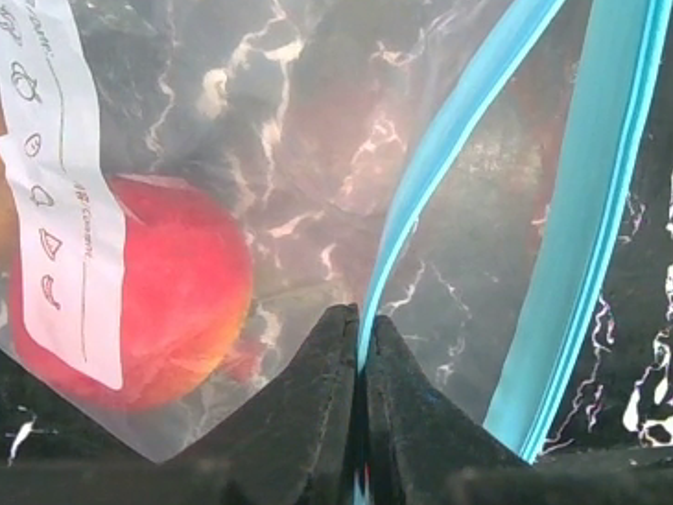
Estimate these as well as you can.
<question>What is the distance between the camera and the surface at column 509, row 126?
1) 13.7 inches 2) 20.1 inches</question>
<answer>1</answer>
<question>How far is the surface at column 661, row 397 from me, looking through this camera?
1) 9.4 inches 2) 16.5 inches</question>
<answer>2</answer>
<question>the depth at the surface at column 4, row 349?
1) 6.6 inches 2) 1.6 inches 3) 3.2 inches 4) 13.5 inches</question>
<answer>4</answer>
